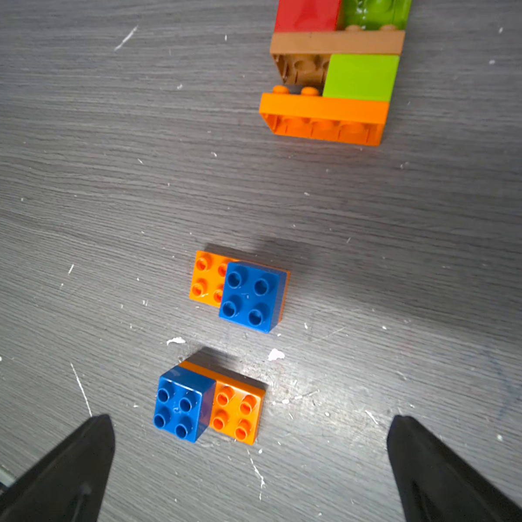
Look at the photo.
1. A crop window is centered on the orange oblong brick @ <305, 115>. To re-center it on the blue brick @ <186, 390>, which way should it slide, right or left?
Left.
2. Shifting my gaze from the blue brick @ <186, 390> to the orange oblong brick @ <305, 115> in this shot, do my eyes move right or left?
Right.
3. Reading the picture as a north-up map, is the blue brick @ <186, 390> further north than the orange oblong brick @ <305, 115>?
No.
